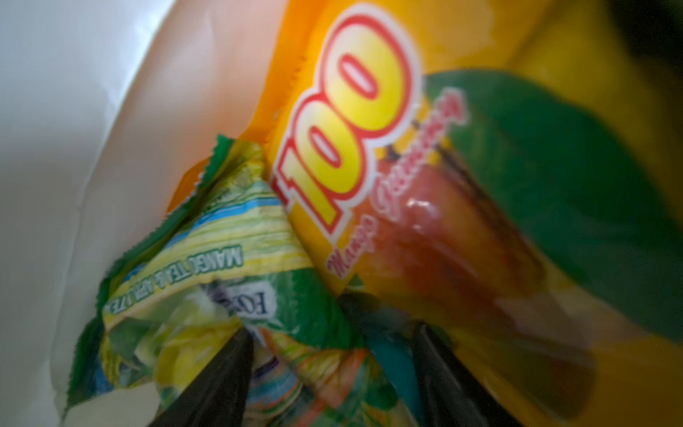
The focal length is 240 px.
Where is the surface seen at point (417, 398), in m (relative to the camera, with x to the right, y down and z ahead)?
(0.028, 0.059, 0.079)

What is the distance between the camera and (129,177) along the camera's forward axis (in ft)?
0.265

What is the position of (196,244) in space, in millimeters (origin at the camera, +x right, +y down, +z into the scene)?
(-43, 12, 76)

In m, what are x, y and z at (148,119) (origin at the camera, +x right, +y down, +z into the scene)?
(-0.057, -0.024, 0.074)

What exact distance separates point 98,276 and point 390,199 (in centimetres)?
11.1

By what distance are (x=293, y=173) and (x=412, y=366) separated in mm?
71

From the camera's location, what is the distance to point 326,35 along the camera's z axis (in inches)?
2.43

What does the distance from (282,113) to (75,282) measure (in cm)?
9.4

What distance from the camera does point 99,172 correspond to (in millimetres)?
73

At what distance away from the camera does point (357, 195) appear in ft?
0.216

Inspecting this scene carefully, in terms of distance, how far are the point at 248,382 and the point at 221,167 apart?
0.064 meters

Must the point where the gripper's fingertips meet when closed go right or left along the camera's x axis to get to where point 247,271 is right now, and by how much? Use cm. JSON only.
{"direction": "left", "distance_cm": 2.6}

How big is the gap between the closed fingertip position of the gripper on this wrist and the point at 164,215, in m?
0.083

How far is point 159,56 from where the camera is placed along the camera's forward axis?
65 mm

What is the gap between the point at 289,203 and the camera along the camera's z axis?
0.076 m

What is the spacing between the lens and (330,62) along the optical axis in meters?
0.062

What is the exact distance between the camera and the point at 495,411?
0.052 m

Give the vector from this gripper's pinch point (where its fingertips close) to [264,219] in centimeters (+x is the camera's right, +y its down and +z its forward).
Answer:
(-2.2, -4.7, -2.2)

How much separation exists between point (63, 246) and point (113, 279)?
0.76 inches

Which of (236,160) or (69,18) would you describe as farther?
(236,160)

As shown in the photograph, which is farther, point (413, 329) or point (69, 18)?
point (413, 329)

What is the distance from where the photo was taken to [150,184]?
8.6 cm
